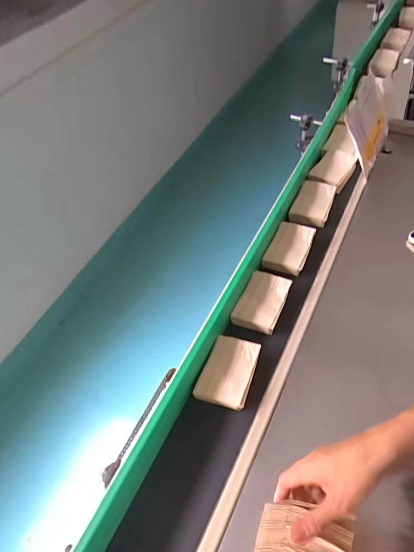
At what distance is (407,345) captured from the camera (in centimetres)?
100.8

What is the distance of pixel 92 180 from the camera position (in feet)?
7.917

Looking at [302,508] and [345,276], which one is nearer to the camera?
[302,508]

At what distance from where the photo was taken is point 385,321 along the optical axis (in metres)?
1.005

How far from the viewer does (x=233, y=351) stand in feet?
1.777

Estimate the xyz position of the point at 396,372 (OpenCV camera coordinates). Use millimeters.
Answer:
(621, 316, 1038)

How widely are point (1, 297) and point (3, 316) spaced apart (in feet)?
0.280

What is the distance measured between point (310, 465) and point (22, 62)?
168.9 cm

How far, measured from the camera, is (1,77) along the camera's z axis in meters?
1.498

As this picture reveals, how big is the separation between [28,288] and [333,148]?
1447mm

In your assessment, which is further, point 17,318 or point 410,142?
point 17,318

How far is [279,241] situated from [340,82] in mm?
814

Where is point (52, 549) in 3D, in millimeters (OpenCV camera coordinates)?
(-589, 1073, 1349)

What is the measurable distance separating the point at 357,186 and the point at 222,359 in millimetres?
534

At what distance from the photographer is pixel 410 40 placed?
1337 mm

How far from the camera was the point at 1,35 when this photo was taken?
1414 mm

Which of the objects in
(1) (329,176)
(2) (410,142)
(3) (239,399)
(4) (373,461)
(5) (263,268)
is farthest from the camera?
(2) (410,142)

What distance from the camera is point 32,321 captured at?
5.831ft

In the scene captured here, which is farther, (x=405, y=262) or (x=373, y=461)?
(x=405, y=262)

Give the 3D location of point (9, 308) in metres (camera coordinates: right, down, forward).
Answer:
(-0.822, 0.165, 1.689)

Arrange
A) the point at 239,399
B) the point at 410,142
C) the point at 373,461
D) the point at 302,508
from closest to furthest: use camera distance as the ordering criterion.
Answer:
the point at 373,461 → the point at 302,508 → the point at 239,399 → the point at 410,142

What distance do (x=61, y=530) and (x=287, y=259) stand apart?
148.3cm

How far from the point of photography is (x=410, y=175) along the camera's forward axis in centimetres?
82.4
